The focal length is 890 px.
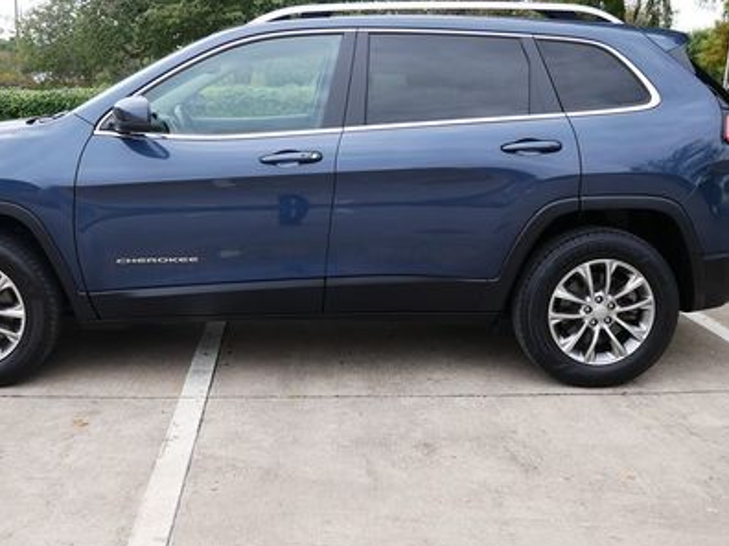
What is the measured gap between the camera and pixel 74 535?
311 cm

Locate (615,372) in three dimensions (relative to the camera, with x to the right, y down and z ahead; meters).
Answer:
(1.27, 0.50, 4.61)

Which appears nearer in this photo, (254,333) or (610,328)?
(610,328)

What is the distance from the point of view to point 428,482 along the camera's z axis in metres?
3.57

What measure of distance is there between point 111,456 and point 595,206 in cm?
259

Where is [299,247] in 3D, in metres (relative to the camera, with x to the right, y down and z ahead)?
(-0.32, -0.13, 4.36)

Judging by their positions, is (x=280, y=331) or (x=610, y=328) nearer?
(x=610, y=328)

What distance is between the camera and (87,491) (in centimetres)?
342

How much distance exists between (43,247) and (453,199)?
2043mm

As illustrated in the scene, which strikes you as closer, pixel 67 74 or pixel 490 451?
pixel 490 451

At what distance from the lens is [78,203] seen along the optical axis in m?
4.25

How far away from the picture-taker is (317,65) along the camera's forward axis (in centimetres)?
450

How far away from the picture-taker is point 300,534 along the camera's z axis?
3.16m

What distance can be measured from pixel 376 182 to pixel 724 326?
109 inches

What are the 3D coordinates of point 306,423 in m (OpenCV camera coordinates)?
(-0.27, 0.70, 4.11)

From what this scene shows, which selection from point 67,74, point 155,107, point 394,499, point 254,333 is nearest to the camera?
point 394,499

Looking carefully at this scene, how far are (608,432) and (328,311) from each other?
144 cm

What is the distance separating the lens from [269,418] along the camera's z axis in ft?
13.7

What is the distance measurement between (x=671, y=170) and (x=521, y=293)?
0.94 meters

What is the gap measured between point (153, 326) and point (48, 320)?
1.24m

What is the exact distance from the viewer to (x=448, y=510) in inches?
132

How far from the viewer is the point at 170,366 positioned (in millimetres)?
4828

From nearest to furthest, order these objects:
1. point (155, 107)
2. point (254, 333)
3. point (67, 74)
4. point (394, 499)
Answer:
point (394, 499), point (155, 107), point (254, 333), point (67, 74)
